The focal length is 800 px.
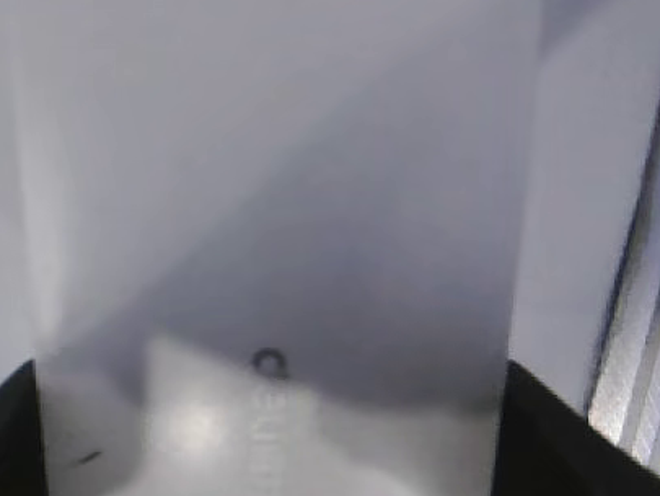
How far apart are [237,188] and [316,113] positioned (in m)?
0.012

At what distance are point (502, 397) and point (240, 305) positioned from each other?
0.037m

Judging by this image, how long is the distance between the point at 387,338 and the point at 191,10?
44 mm

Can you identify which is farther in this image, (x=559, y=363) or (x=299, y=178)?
(x=559, y=363)

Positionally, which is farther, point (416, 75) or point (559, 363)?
point (559, 363)

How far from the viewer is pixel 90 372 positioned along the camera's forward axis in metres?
0.098

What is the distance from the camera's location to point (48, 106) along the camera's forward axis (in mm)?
88

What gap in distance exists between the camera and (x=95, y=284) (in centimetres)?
9.3

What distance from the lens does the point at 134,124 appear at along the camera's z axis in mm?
88

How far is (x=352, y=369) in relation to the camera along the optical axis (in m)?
0.099

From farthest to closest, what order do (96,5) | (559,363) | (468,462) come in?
(559,363) > (468,462) > (96,5)

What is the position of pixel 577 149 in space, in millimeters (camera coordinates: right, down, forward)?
(57, -23, 189)

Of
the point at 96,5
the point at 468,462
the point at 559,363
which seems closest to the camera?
the point at 96,5

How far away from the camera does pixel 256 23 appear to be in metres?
0.085

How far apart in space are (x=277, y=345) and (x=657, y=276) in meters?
0.135

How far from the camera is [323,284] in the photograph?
0.094 metres

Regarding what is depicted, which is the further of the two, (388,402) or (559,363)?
(559,363)

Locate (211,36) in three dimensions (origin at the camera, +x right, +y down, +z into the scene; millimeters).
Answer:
(-13, -23, 86)

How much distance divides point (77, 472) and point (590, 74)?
139 millimetres

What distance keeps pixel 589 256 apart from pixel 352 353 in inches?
4.57

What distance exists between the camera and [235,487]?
0.338 feet

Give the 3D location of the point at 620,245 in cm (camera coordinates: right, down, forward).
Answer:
(6.9, -0.1, 19.7)

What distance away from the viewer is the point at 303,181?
0.090 metres
